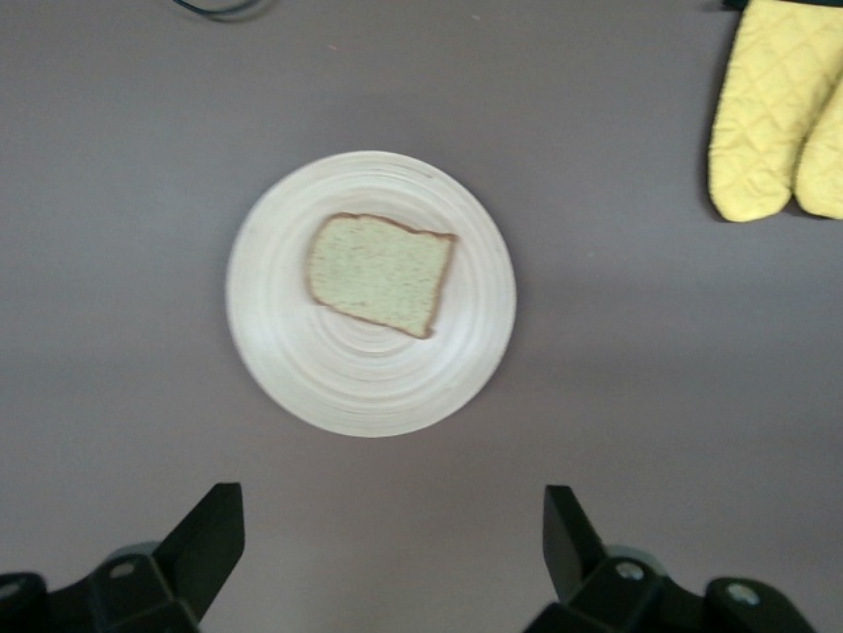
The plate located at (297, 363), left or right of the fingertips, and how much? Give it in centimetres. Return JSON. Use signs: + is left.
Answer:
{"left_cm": 13.1}
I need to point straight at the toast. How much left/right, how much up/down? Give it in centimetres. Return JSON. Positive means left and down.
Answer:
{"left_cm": 3.6, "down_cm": -8.1}
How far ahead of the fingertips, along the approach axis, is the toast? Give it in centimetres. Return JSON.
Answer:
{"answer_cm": 38.2}
